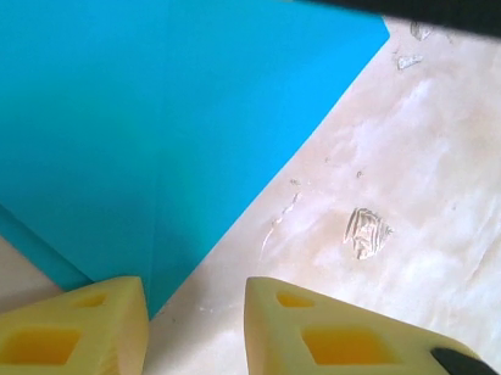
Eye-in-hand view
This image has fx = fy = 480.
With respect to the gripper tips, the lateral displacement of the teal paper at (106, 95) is 0.6 inches left.
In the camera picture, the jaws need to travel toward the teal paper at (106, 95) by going up.
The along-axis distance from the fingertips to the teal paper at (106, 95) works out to 0.4 inches.
